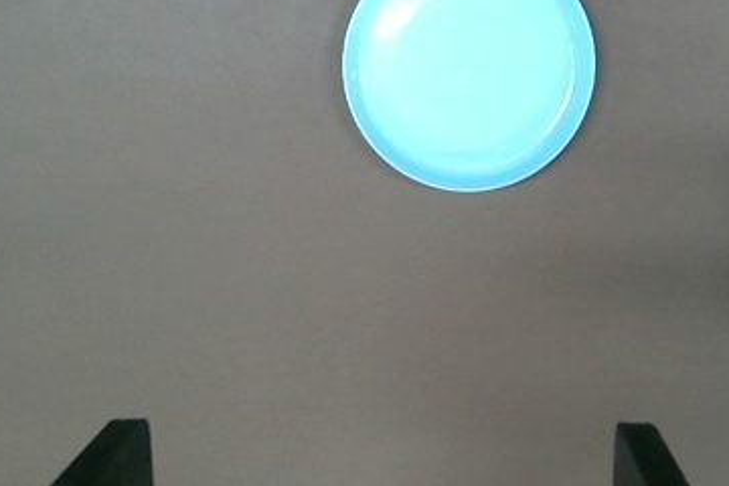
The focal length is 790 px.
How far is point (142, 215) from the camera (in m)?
0.63
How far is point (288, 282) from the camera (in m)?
0.63
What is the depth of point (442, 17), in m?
0.58
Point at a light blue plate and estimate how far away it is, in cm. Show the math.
Pixel: (468, 41)
Opposite edges: (343, 64), (594, 64)
Apparent size = 594 - 343 = 251 px
Physical size ≈ 18.5 cm
Depth = focal length * physical size / apparent size = 790 * 18.5 / 251 = 58.2 cm
